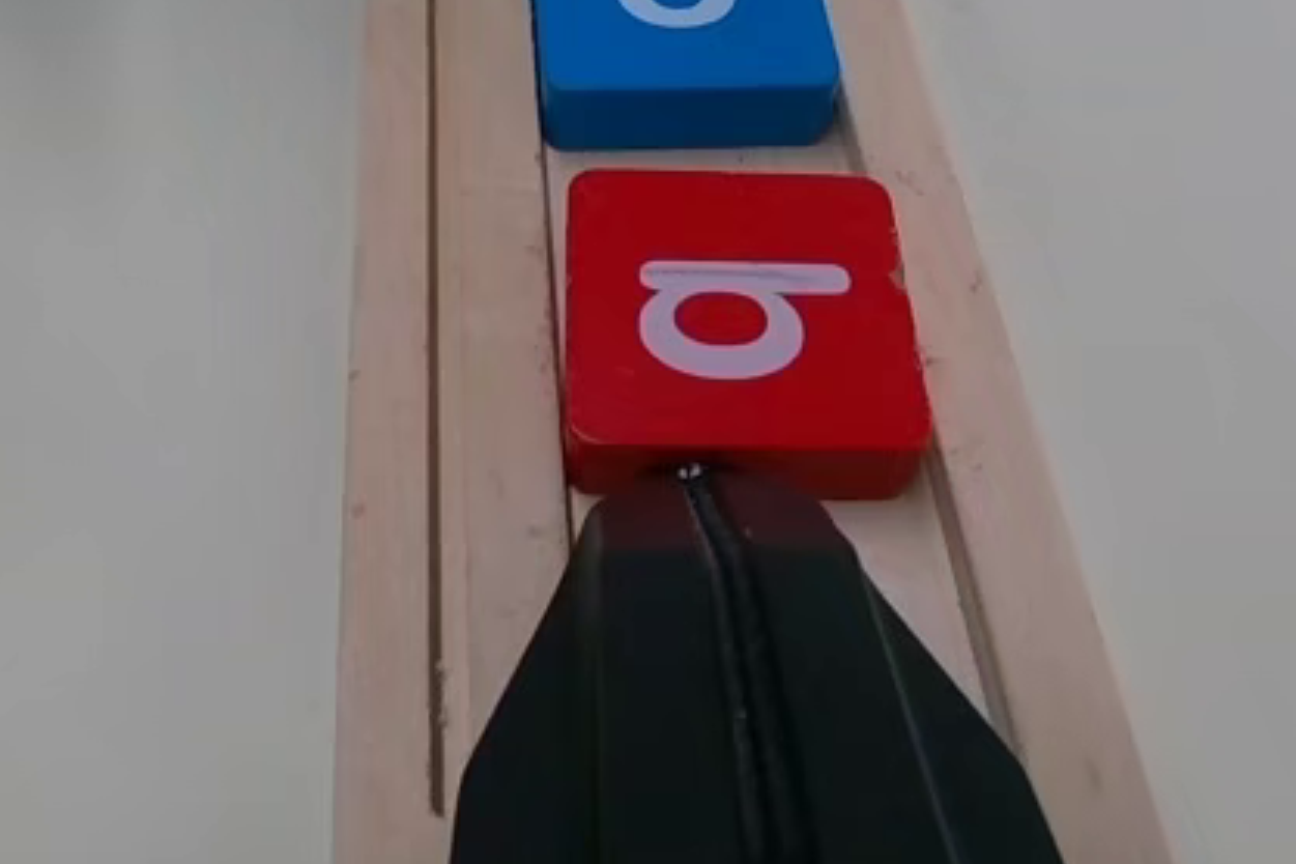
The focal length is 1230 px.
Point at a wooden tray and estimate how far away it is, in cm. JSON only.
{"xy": [464, 517], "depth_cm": 10.7}
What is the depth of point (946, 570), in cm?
10.7
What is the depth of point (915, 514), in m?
0.110
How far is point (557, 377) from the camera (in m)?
0.115
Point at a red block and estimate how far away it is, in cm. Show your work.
Pixel: (741, 330)
Edges: (567, 334), (915, 334)
Size in the image = 915 - 567 = 348 px
Real size ≈ 3.2 cm
Depth = focal length × real size / size in the image = 1230 × 3.2 / 348 = 11.3 cm
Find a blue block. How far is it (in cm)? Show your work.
Pixel: (685, 35)
Edges: (536, 24), (828, 24)
Size in the image = 828 - 536 = 292 px
Real size ≈ 3.2 cm
Depth = focal length × real size / size in the image = 1230 × 3.2 / 292 = 13.5 cm
